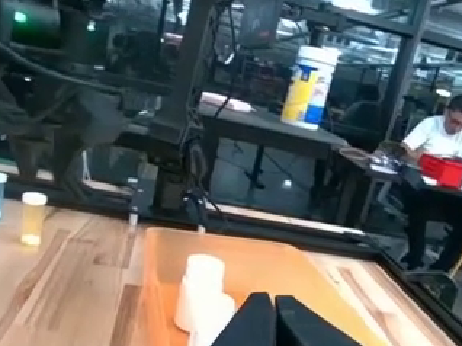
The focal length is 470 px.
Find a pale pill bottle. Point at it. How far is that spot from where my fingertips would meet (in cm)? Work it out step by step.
Where the fingertips would meet: at (278, 310), depth: about 10.9 cm
Pale pill bottle: at (32, 199), depth: about 55.8 cm
Forward = object depth - fingertip depth = 55.8 - 10.9 = 44.9 cm
Right of the fingertips: about -24.9 cm
Down from the fingertips: about -5.5 cm
Total distance = sqrt(forward^2 + right^2 + down^2) = sqrt(44.9^2 + (-24.9)^2 + (-5.5)^2) = 51.6 cm
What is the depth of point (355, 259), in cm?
80.4
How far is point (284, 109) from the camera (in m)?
1.345
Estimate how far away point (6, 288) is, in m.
0.470
